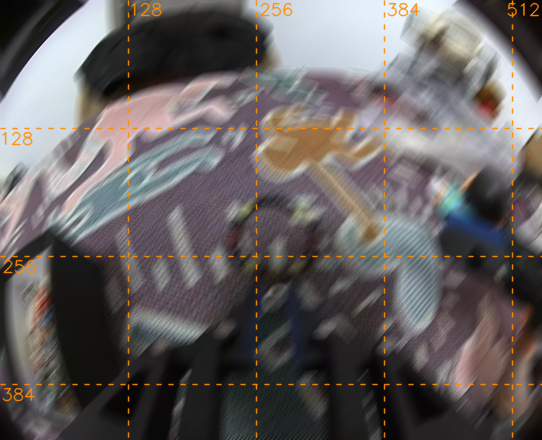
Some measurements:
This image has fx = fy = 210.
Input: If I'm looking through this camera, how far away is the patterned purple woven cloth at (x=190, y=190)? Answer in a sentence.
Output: Relative to the camera, the patterned purple woven cloth at (x=190, y=190) sits at a depth of 16.1 centimeters.
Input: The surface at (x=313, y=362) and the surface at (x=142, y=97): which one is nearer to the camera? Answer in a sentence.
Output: Of the surface at (x=313, y=362) and the surface at (x=142, y=97), the shallower in depth is the surface at (x=313, y=362).
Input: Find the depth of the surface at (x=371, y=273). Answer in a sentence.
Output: Seen from the camera, the surface at (x=371, y=273) lies at a depth of 14.2 centimeters.
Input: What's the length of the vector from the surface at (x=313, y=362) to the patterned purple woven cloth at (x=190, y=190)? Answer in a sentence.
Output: In the real scene, the surface at (x=313, y=362) and the patterned purple woven cloth at (x=190, y=190) are separated by 15.2 centimeters, point to point.
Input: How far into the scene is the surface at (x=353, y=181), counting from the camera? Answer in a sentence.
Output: By my estimate, the surface at (x=353, y=181) is 18.2 centimeters from the camera.
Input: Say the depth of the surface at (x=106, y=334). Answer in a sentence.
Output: From the viewpoint of this photo, the surface at (x=106, y=334) is 8.9 centimeters away.
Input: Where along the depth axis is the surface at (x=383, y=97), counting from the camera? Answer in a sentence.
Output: The camera sees the surface at (x=383, y=97) at a depth of 29.9 centimeters.
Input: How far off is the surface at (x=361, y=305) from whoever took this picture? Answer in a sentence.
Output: The distance from the camera to the surface at (x=361, y=305) comes out to 13.0 centimeters.
